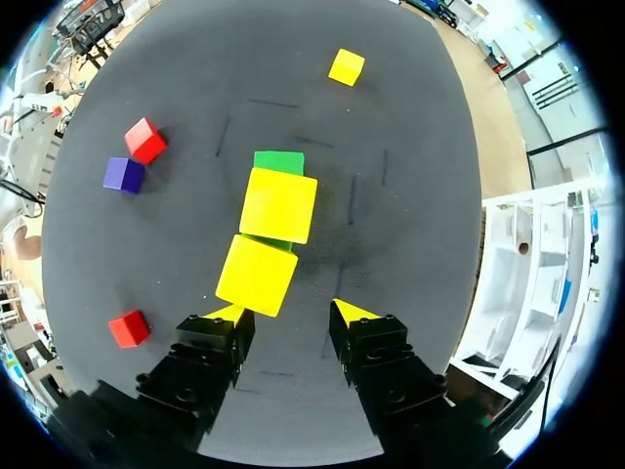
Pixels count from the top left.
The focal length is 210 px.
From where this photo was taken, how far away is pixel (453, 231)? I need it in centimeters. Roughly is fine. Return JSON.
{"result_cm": 20}
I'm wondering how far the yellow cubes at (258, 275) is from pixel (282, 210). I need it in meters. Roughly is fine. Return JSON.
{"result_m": 0.03}
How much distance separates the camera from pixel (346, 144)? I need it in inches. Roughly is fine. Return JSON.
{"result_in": 7}
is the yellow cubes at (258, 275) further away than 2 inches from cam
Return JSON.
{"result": true}
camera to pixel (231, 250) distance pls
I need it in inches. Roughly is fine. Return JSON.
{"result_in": 3}
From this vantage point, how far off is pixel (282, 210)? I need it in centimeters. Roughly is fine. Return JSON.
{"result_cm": 9}
